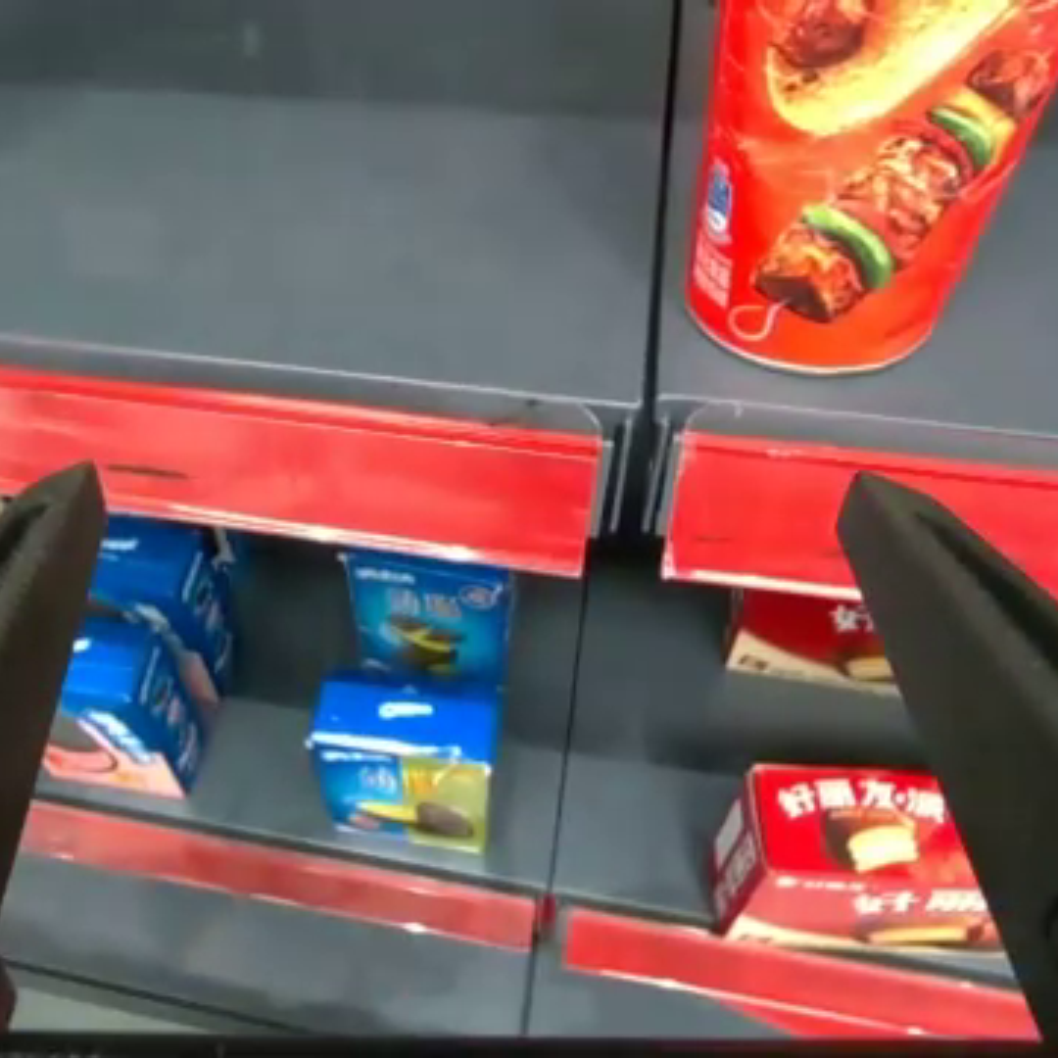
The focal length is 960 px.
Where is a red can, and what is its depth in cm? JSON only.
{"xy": [880, 92], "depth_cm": 19.1}
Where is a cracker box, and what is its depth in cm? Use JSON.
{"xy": [404, 736], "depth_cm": 48.7}
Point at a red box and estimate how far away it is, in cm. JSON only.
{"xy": [841, 865], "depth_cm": 44.1}
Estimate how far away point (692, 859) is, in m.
0.538
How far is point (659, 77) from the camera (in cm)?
34.2
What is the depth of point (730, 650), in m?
0.602
